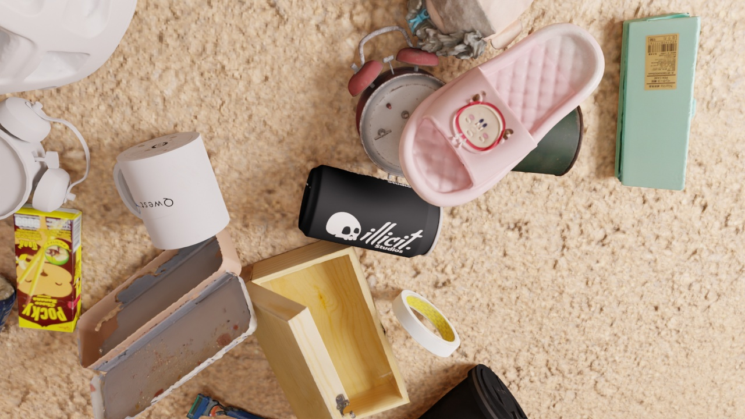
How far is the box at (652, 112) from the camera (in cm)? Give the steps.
Edges: (662, 15), (651, 188)
True span ≈ 18.8 cm
Apparent span = √((662 − 651)² + (188 − 15)²) = 173 px
Focal length ≈ 530 px
Distance from the camera = focal length × true span ÷ apparent span = 530 × 18.8 ÷ 173 = 57.6 cm
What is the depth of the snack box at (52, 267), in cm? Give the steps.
Edges: (60, 207), (60, 331)
True span ≈ 14.0 cm
Apparent span = 331 − 207 = 124 px
Distance from the camera = focal length × true span ÷ apparent span = 530 × 14.0 ÷ 124 = 59.8 cm
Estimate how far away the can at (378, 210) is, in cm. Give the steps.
Edges: (301, 199), (440, 230)
True span ≈ 15.7 cm
Apparent span = √((440 − 301)² + (230 − 199)²) = 142 px
Distance from the camera = focal length × true span ÷ apparent span = 530 × 15.7 ÷ 142 = 58.6 cm
